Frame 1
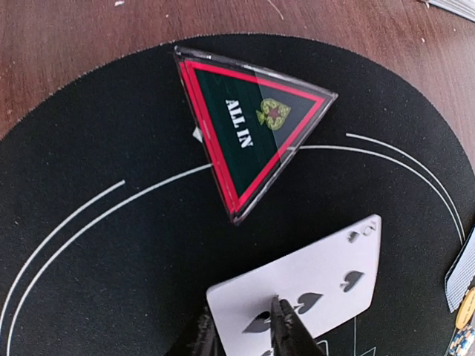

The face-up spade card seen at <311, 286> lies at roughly 4 inches from the camera.
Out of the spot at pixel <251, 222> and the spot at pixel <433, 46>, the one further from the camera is the spot at pixel <433, 46>.
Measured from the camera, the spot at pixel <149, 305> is 4 inches away.
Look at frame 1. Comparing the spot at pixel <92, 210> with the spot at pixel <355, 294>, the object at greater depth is the spot at pixel <355, 294>.
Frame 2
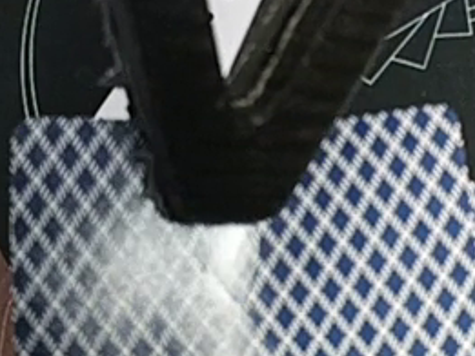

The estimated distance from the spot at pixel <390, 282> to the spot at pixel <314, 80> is 1 inch.
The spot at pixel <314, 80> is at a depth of 3 inches.
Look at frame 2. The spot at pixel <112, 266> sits 3 inches from the camera.
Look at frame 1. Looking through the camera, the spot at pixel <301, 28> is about 4 inches away.
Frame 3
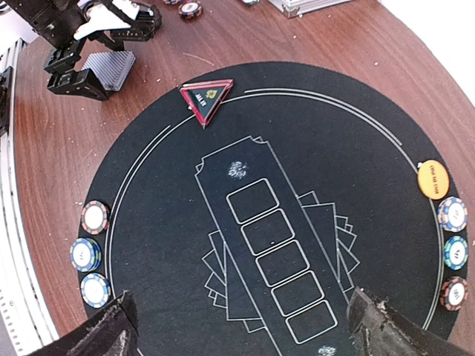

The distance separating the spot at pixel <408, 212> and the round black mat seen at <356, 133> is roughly 4 inches.
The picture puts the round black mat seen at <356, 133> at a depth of 11 inches.
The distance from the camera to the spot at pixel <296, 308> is 9 inches.
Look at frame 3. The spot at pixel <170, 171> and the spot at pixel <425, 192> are 12 inches apart.
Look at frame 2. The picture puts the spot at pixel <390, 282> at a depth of 3 inches.
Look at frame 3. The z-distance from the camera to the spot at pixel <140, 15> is 9 inches.
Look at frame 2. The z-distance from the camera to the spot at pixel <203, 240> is 3 inches.
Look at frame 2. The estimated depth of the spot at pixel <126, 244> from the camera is 3 inches.
